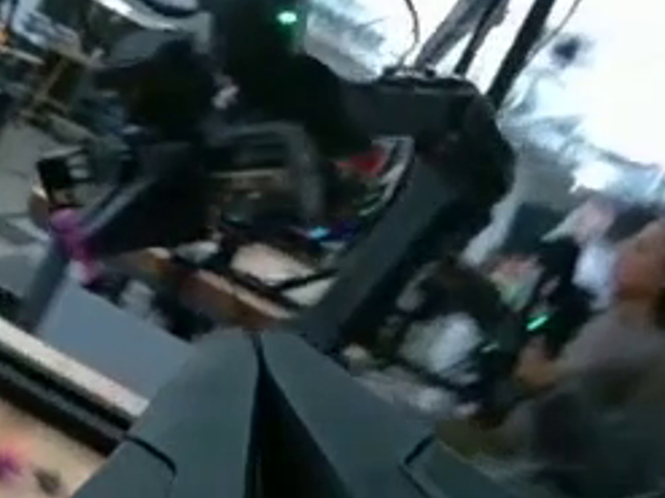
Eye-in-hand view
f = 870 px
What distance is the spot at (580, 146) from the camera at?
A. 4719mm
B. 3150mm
A
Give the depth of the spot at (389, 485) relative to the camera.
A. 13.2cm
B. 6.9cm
B
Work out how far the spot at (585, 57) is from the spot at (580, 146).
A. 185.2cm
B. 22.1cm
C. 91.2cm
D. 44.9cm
D
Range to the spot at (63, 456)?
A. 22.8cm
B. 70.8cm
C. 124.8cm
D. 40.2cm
B
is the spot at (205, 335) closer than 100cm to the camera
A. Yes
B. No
B
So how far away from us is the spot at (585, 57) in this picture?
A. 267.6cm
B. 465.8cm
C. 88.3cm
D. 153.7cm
B
